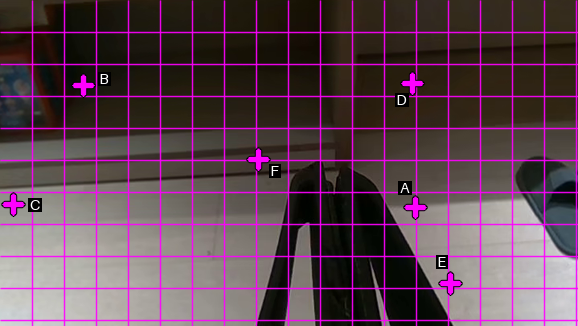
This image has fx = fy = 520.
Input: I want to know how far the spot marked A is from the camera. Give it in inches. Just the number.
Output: 42.0
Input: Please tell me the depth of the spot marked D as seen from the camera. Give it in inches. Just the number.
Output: 56.6
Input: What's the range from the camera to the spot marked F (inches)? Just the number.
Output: 45.2
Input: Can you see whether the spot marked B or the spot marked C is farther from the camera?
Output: spot marked B
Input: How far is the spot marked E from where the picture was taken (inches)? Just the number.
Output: 35.7
